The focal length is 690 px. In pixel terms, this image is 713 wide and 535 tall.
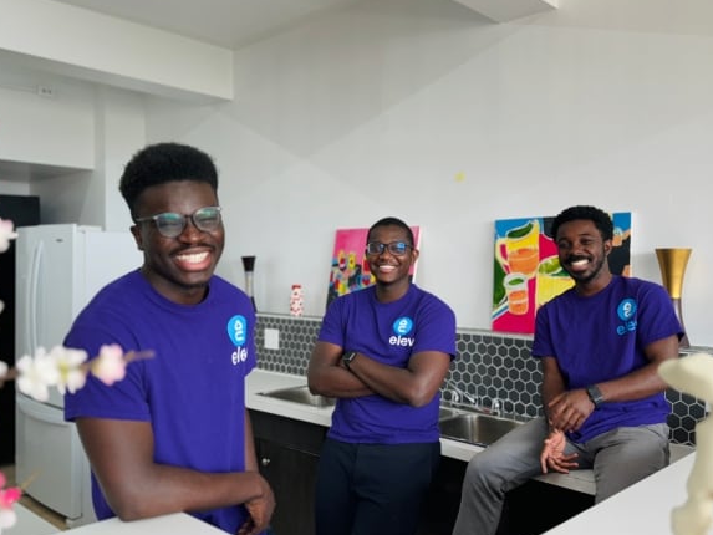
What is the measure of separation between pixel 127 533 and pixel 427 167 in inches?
89.4

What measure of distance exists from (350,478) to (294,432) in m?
0.82

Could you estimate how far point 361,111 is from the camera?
11.3ft

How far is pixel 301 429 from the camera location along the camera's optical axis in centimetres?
283

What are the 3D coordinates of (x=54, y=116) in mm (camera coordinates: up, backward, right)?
(1017, -4673, -2034)

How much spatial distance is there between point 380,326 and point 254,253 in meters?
2.00

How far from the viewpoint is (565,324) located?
2.22m

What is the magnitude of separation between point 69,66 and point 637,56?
267 cm

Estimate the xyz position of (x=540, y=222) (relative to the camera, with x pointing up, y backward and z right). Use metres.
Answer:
(0.18, -2.70, 0.72)

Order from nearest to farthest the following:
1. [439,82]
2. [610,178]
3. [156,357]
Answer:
1. [156,357]
2. [610,178]
3. [439,82]

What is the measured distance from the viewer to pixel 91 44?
11.6ft

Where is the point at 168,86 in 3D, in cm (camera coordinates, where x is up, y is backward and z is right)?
(102, -391, -106)

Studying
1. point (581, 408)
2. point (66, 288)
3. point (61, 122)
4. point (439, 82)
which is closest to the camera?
point (581, 408)

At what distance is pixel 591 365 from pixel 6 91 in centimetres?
408

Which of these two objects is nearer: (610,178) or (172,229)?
(172,229)

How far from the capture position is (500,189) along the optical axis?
2866 millimetres

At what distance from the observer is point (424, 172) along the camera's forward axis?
315 cm

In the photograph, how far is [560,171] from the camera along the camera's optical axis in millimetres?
2682

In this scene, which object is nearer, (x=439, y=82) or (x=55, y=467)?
(x=439, y=82)

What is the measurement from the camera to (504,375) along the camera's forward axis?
2772 millimetres

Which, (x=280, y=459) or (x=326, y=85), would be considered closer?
(x=280, y=459)

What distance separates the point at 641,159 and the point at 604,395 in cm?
94

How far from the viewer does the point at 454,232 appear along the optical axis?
303 centimetres
